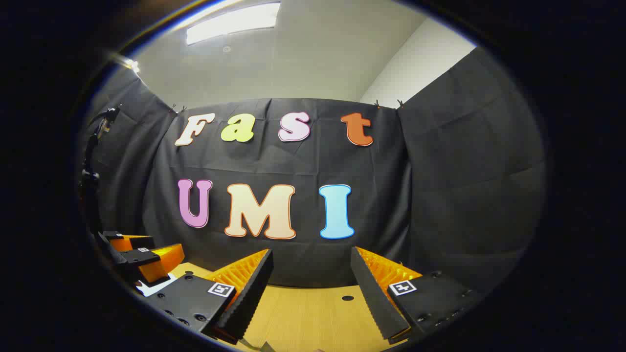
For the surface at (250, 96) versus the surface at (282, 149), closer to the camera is the surface at (282, 149).
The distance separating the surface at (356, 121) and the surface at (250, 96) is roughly 211 centimetres.
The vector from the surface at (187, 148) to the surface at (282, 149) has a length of 69 centimetres.
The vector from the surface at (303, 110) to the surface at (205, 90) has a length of 223 centimetres.
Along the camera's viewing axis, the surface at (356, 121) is 93 centimetres out.
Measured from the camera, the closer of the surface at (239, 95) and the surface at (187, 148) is the surface at (187, 148).
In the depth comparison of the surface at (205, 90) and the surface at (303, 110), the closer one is the surface at (303, 110).
